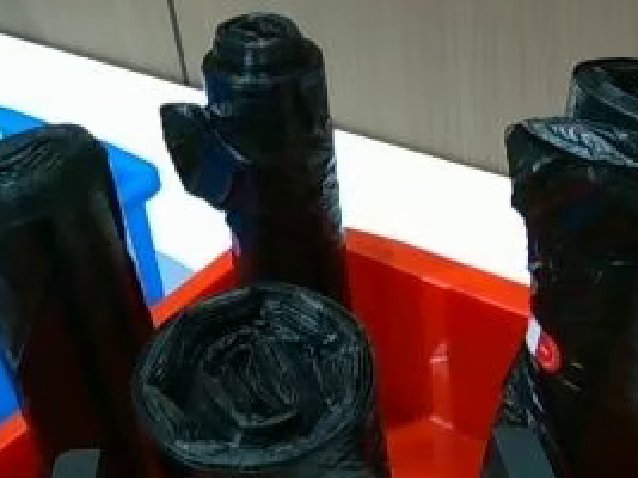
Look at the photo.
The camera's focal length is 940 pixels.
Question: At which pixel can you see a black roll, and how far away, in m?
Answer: (268,469), 0.146 meters

